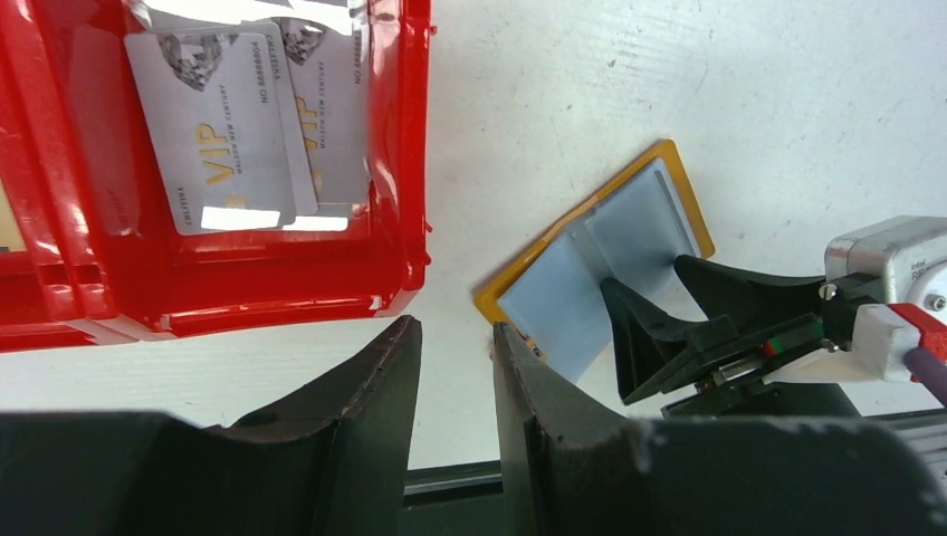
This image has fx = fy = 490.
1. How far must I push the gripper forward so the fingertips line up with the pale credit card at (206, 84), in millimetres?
109 millimetres
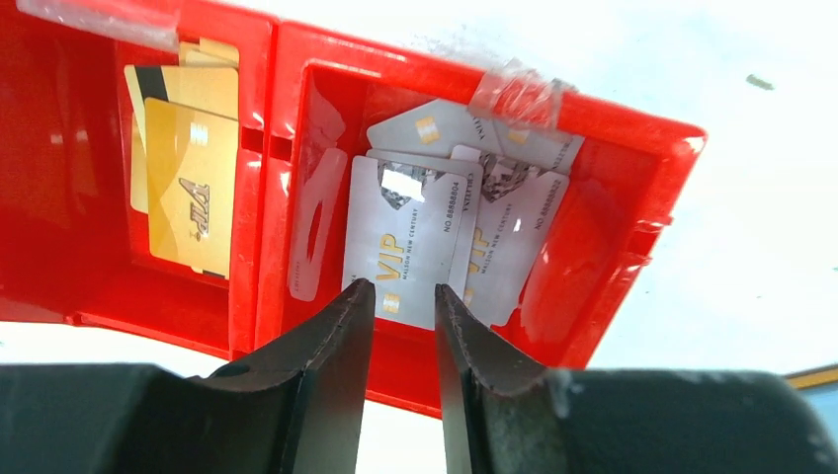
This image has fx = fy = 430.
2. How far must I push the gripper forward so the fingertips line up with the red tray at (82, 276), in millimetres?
44 millimetres
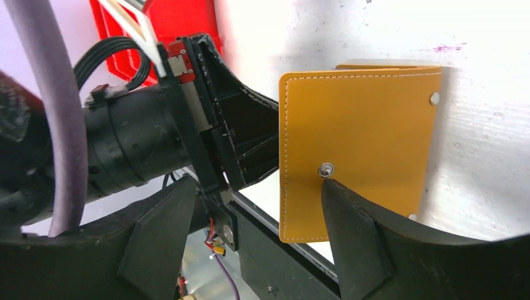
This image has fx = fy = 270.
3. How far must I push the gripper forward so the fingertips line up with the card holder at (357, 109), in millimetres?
21 millimetres
